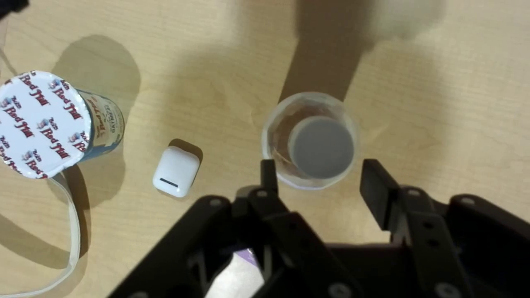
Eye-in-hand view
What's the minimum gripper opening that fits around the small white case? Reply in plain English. 1.7 in, roughly.
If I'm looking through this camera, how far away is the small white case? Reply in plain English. It's 13.5 in away.
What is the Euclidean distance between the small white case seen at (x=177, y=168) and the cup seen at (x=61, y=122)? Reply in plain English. 4.6 in or so.
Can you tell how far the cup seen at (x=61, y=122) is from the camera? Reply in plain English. The cup seen at (x=61, y=122) sits about 10.9 in away.
